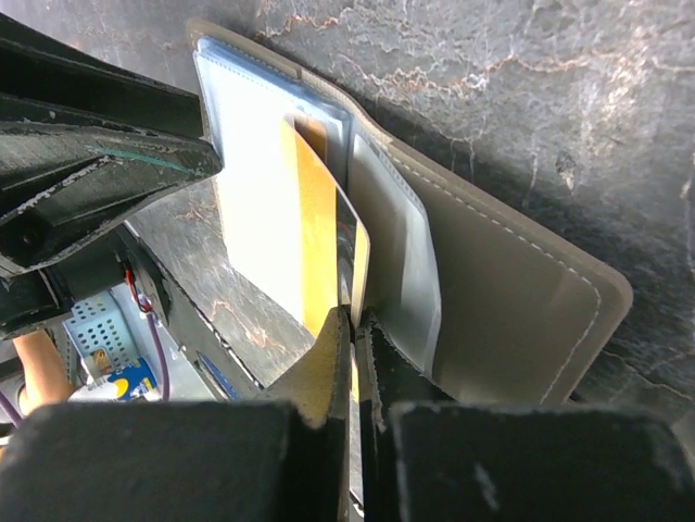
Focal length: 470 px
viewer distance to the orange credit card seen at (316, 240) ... 149 millimeters
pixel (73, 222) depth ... 178 millimeters
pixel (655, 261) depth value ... 78 millimeters
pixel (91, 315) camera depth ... 789 millimeters
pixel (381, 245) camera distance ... 129 millimeters
